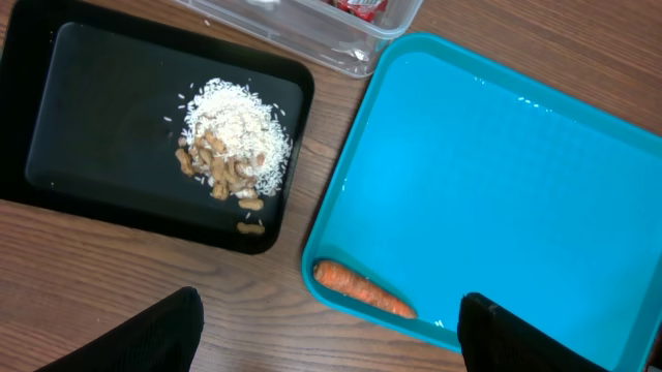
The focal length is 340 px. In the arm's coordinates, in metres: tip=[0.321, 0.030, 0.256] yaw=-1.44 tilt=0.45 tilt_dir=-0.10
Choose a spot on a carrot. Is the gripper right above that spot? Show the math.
Carrot: at (362, 289)
Going straight down, the gripper lands at: (304, 214)
Offset right in the picture ≈ 0.059 m
Offset up in the picture ≈ -0.074 m
Picture right, in the arm's axes = (cos(yaw), sin(yaw)) = (cos(-1.44), sin(-1.44)) = (0.130, -0.991)
Picture up, in the arm's axes = (-sin(yaw), cos(yaw)) = (0.991, 0.130)
Move = offset right * picture right + offset up * picture up = 0.059 * (0.130, -0.991) + (-0.074) * (0.991, 0.130) = (-0.066, -0.068) m
New position = tip + move = (0.321, 0.030) + (-0.066, -0.068) = (0.255, -0.038) m
Length of the move = sqrt((-0.066)^2 + (-0.068)^2) = 0.095 m
Lined up (within 0.02 m)? 0.095 >= 0.02, so no
